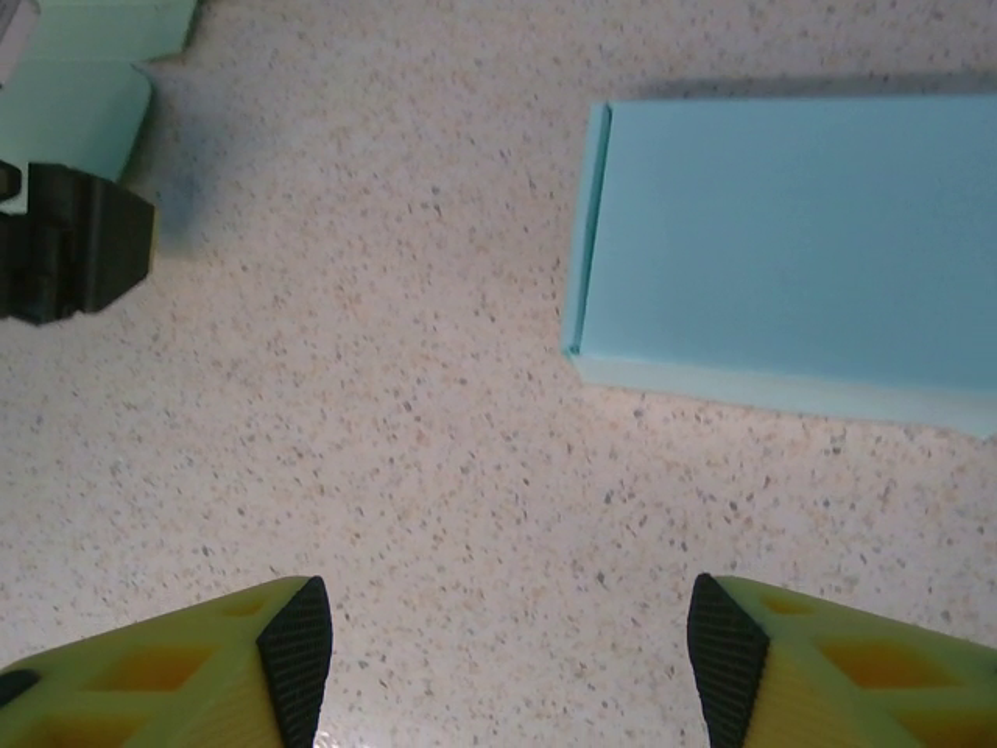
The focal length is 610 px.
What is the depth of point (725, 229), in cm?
21.3
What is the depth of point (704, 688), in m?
0.09
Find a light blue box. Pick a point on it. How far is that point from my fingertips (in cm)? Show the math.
Where the fingertips would meet: pixel (509, 606), depth ~ 9.3 cm
Light blue box: pixel (781, 253), depth ~ 20.6 cm
Forward = object depth - fingertip depth = 20.6 - 9.3 = 11.3 cm
Right of the fingertips ~ 9.4 cm
Down from the fingertips ~ -7.8 cm
Total distance = sqrt(forward**2 + right**2 + down**2) = sqrt(11.3**2 + 9.4**2 + (-7.8)**2) = 16.6 cm
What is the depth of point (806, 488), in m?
0.23
